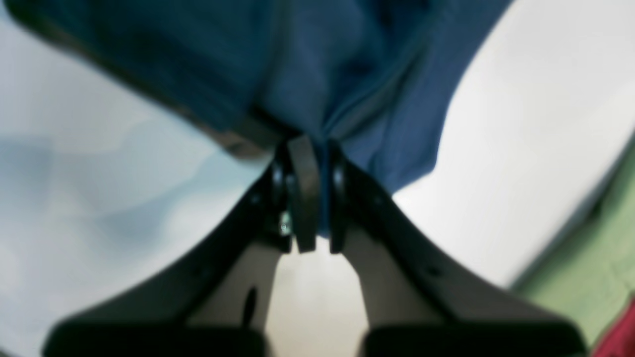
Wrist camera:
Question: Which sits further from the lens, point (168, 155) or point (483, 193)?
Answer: point (483, 193)

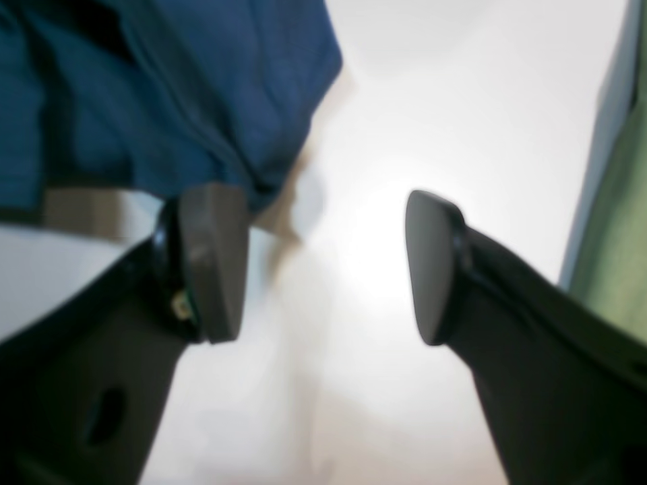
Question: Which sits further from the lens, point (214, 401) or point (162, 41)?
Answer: point (214, 401)

